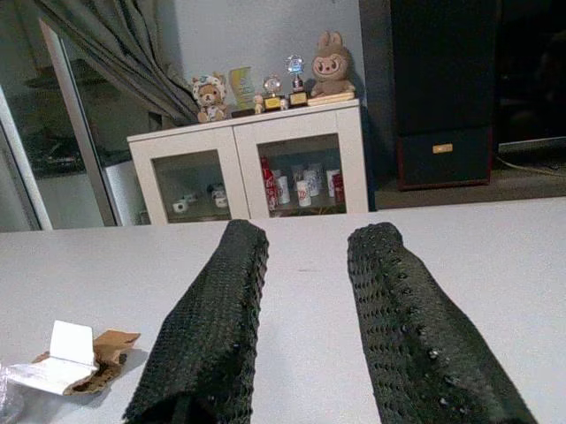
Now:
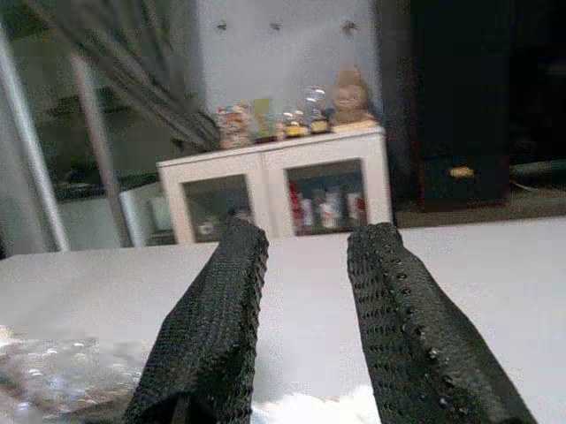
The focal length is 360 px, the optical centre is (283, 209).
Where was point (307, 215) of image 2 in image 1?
[283, 193]
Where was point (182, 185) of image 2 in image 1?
[154, 160]
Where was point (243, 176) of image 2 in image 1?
[217, 151]
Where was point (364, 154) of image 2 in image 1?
[343, 128]
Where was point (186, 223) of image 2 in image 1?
[158, 200]
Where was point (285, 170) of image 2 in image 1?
[260, 145]
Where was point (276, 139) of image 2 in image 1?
[253, 112]
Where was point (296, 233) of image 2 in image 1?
[272, 212]
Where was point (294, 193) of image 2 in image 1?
[269, 169]
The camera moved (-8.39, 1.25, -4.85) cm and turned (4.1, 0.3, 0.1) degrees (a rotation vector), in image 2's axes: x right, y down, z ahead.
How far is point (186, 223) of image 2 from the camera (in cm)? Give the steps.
Match in image 1: (158, 200)
Lens distortion: small
With the camera's turn undone = (158, 200) rotated by (-4.1, -0.3, -0.1) degrees = (156, 226)
Disparity in x = 156 - 186 = -30 px
Pixels from centre = 156 - 283 = -127 px
Depth = (focal length * move right - pixels from centre * move ahead) / disparity = (360 * (-8.39) - (-127) * (-4.85)) / (-30) = (-3020.4 - 615.95) / (-30) = -3636.35 / (-30) = 121.2 cm
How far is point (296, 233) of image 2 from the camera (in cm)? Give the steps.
Match in image 1: (272, 212)
Lens distortion: small
With the camera's turn undone = (272, 212) rotated by (-4.1, -0.3, -0.1) degrees = (270, 238)
Disparity in x = 270 - 296 = -26 px
Pixels from centre = 270 - 283 = -13 px
Depth = (focal length * move right - pixels from centre * move ahead) / disparity = (360 * (-8.39) - (-13) * (-4.85)) / (-26) = (-3020.4 - 63.05) / (-26) = -3083.45 / (-26) = 118.6 cm
